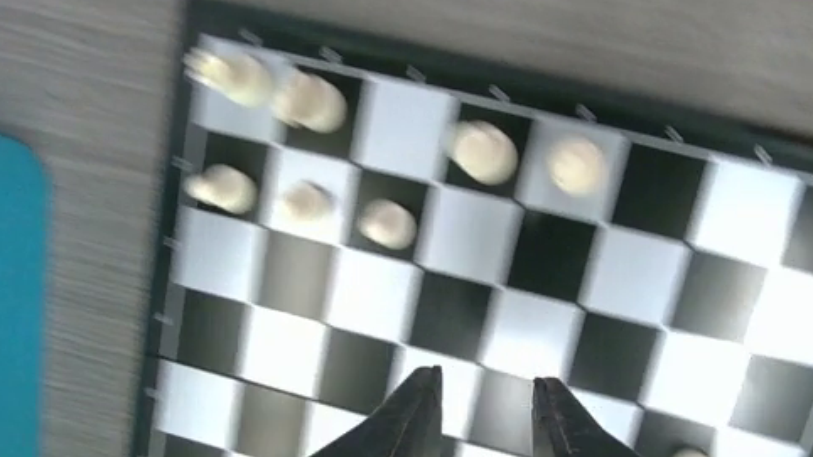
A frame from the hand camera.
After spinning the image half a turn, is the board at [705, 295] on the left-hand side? yes
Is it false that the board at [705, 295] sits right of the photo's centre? no
